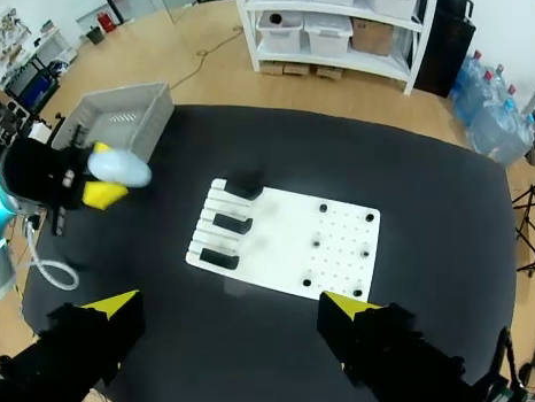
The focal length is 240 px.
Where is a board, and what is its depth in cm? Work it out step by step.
Position in the image: (284, 245)
Edges: (274, 289), (293, 192)
Span in pixels = sqrt((293 - 274)^2 + (289 - 192)^2) = 99 px
Actual span ≈ 15.9 cm
Distance from the camera = focal length * actual span / span in pixels = 240 * 15.9 / 99 = 38.5 cm
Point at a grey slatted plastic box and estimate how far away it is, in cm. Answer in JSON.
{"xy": [123, 118], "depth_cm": 58.7}
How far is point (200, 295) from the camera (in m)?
0.372
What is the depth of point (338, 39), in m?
1.161
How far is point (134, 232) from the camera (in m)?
0.439
